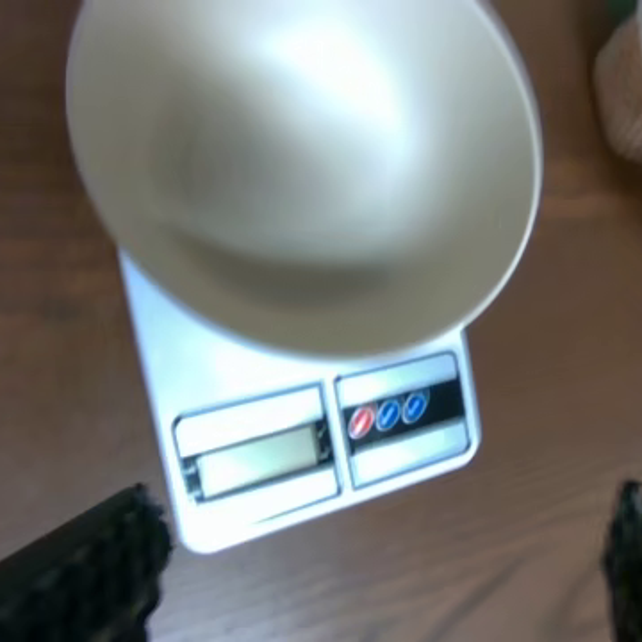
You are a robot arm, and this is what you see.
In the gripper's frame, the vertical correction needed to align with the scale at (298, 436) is 0.091 metres down.
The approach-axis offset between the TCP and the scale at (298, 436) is 0.144 metres.
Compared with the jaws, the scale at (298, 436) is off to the left.
